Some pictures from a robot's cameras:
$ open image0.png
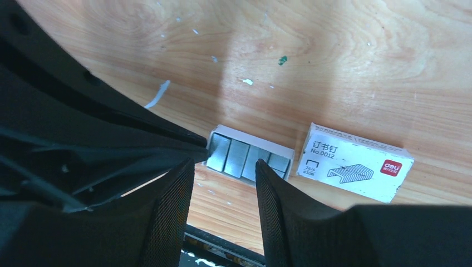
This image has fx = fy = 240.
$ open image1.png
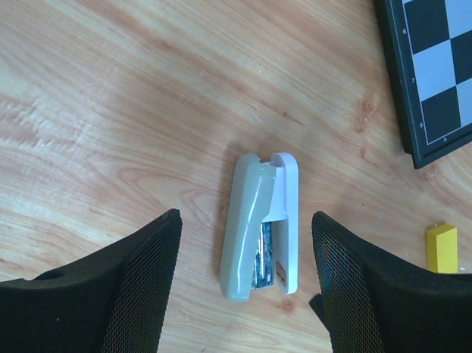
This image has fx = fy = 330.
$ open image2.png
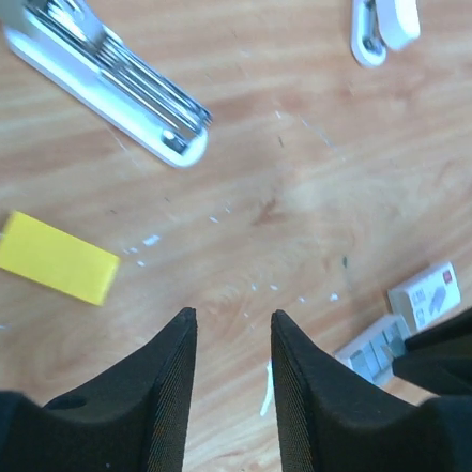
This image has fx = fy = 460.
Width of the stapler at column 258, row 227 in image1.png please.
approx. 5.1 cm

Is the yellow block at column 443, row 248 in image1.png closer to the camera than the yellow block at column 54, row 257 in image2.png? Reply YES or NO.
NO

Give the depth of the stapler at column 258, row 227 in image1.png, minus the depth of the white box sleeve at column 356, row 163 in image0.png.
8.4 cm

